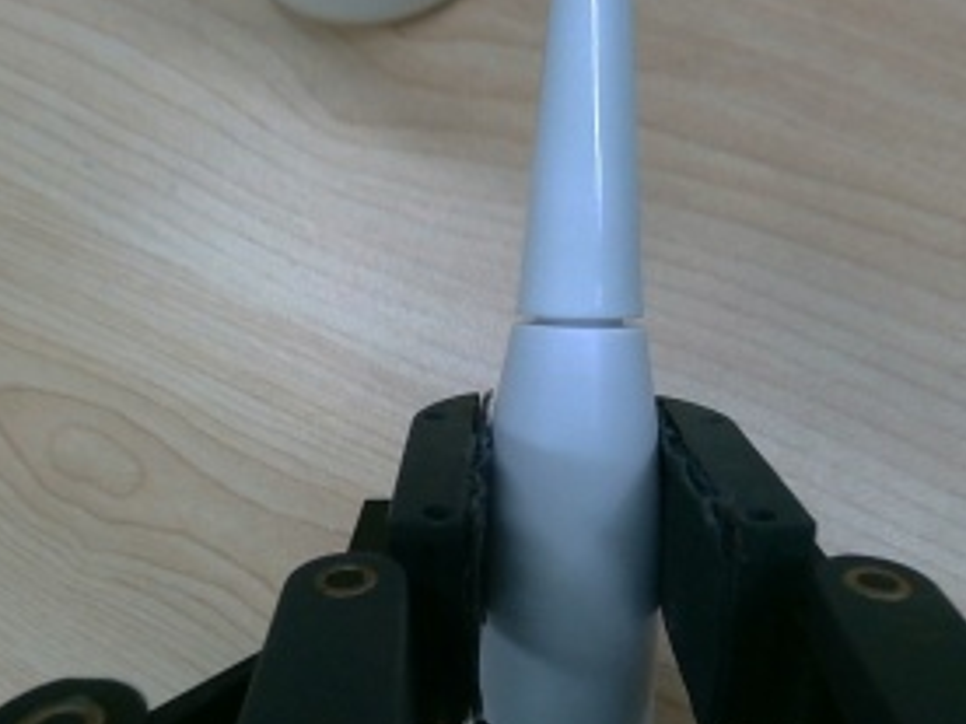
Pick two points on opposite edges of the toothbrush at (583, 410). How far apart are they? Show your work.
True span ≈ 1.9 cm
Opposite edges: (496, 406), (653, 414)
Span in pixels = √((653 - 496)² + (414 - 406)²) = 157 px
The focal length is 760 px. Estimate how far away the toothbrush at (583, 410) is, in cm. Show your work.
Distance from the camera = focal length · true span / span in pixels = 760 · 1.9 / 157 = 9.2 cm
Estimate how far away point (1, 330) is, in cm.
17.6
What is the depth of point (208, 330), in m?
0.170
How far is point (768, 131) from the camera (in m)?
0.163
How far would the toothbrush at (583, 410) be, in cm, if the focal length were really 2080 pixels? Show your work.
Distance from the camera = focal length · true span / span in pixels = 2080 · 1.9 / 157 = 25.2 cm
